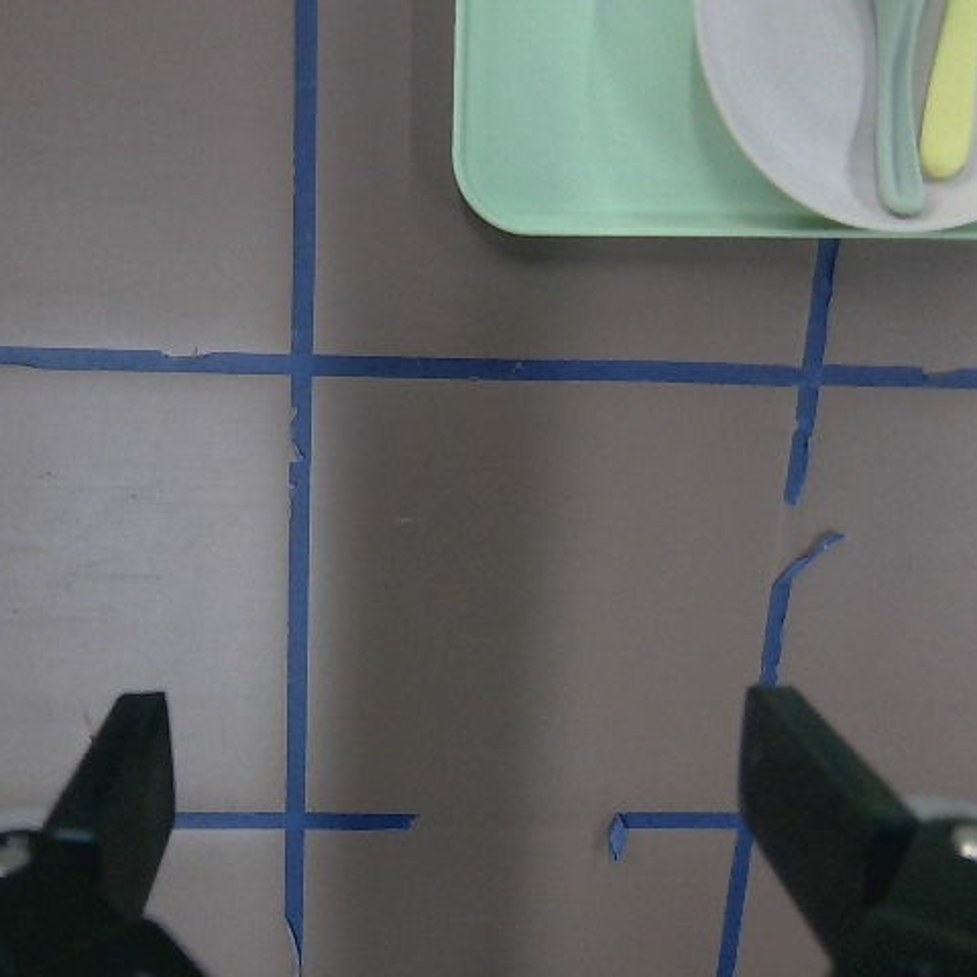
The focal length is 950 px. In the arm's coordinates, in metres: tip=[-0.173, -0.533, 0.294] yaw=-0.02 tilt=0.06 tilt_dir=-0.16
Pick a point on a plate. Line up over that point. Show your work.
Plate: pixel (786, 62)
Spot straight below the gripper: (387, 435)
Error right in the picture ≈ 0.174 m
Error up in the picture ≈ 0.161 m
Picture right, in the arm's axes = (cos(yaw), sin(yaw)) = (cos(-0.02), sin(-0.02)) = (1.000, -0.020)
Picture up, in the arm's axes = (-sin(yaw), cos(yaw)) = (0.020, 1.000)
Move = error right × picture right + error up × picture up = 0.174 × (1.000, -0.020) + 0.161 × (0.020, 1.000) = (0.177, 0.158) m
Goal = tip + move = (-0.173, -0.533) + (0.177, 0.158) = (0.004, -0.375) m
Length of the move = √(0.177² + 0.158²) = 0.237 m
Lined up to begin with (within 0.02 m)? 0.237 ≥ 0.02, so no
